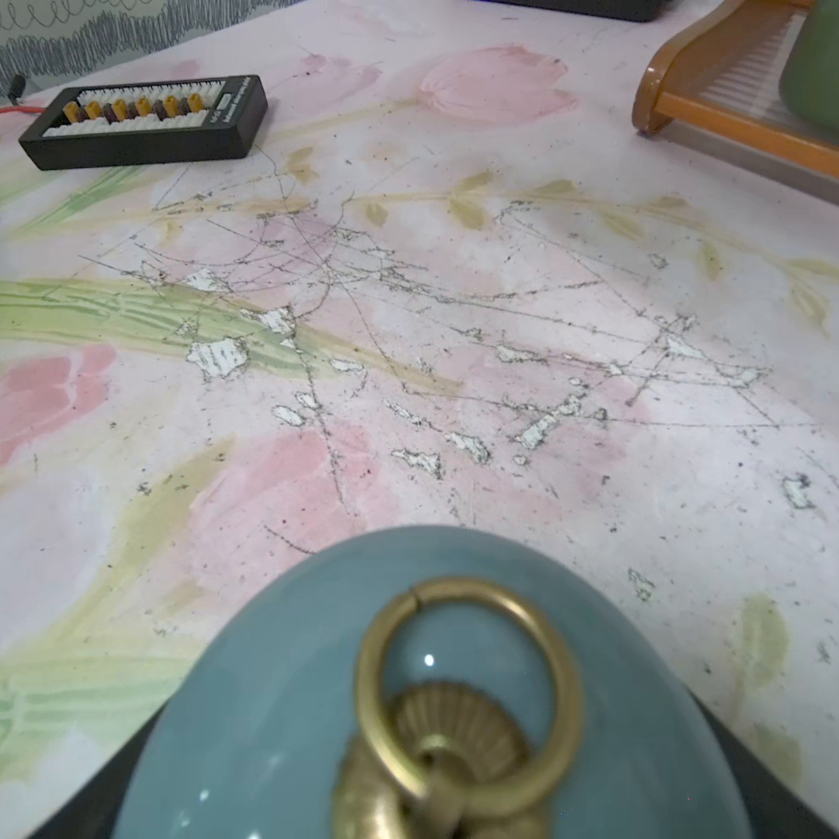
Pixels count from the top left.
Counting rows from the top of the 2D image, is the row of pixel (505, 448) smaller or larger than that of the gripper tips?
The row number is smaller for pixel (505, 448).
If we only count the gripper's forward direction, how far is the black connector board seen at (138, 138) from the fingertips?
26.6 cm forward.
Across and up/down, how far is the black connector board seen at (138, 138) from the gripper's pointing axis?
Move 17.9 cm left and 9.9 cm up.
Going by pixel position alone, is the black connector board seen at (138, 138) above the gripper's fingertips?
Yes.
